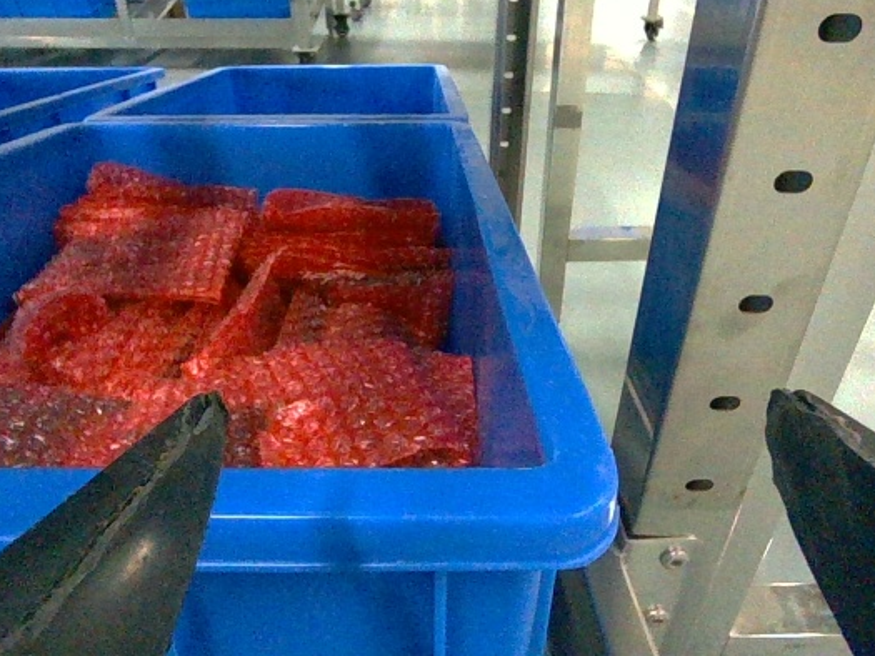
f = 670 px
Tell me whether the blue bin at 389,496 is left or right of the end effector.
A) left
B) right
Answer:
A)
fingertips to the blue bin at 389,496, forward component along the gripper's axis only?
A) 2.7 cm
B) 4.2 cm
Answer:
A)
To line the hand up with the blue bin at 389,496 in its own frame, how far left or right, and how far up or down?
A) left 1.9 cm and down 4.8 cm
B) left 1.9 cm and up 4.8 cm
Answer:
A)
